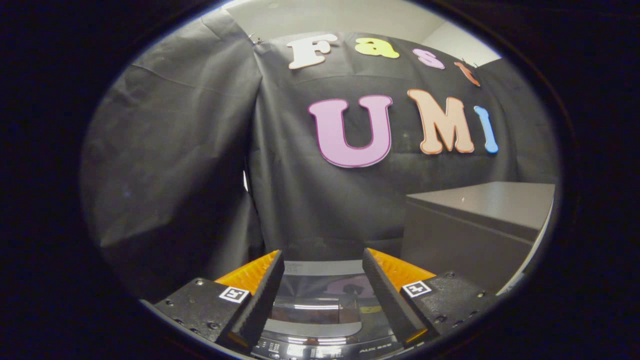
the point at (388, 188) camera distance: 36.5 centimeters
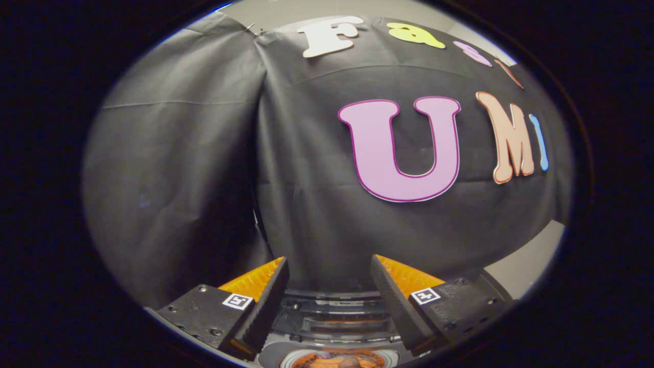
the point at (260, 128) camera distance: 38.4 centimeters
